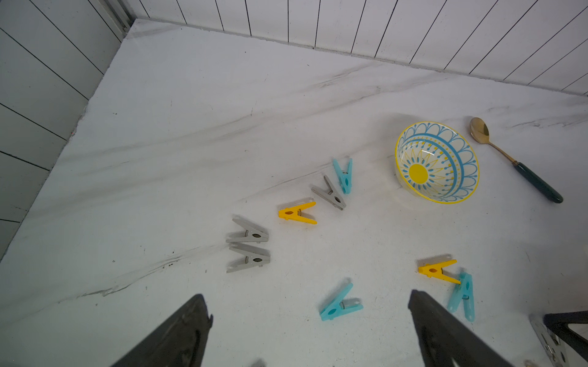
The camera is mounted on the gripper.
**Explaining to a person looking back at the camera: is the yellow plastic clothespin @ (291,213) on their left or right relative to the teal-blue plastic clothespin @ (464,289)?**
right

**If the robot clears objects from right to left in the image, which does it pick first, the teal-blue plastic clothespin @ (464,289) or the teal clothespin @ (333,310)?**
the teal-blue plastic clothespin

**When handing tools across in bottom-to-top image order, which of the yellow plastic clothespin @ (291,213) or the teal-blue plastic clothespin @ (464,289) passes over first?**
the teal-blue plastic clothespin

